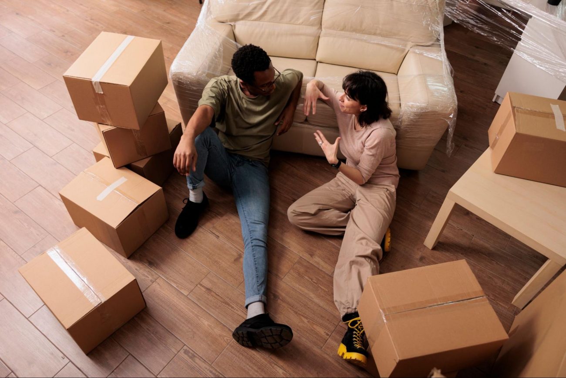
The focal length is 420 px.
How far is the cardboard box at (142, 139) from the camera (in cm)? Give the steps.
Edges: (104, 147), (168, 125)
Physical size ≈ 29.9 cm
Size in the image = sqrt((168 - 104)^2 + (147 - 125)^2) = 68 px
Depth = focal length * physical size / size in the image = 420 * 29.9 / 68 = 184.7 cm
